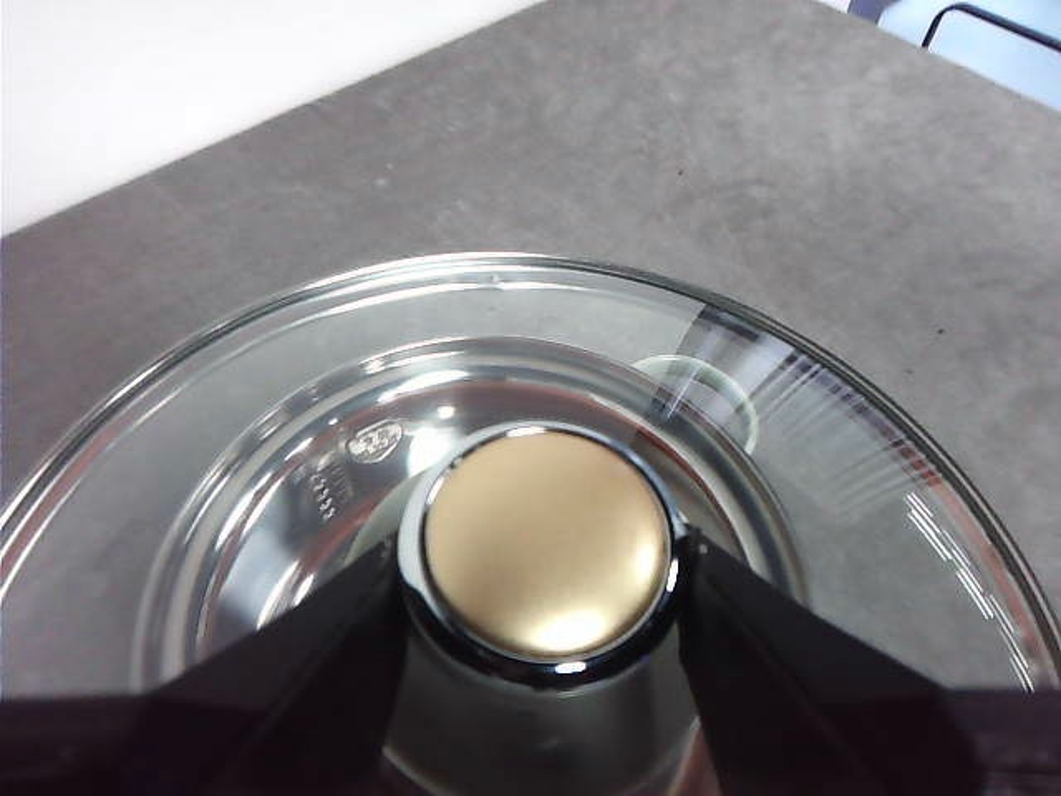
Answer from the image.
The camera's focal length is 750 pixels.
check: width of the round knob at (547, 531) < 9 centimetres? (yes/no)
yes
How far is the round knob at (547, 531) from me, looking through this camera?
Somewhere near 11.0 centimetres.
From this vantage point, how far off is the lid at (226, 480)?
It's roughly 19.3 centimetres from the lens.
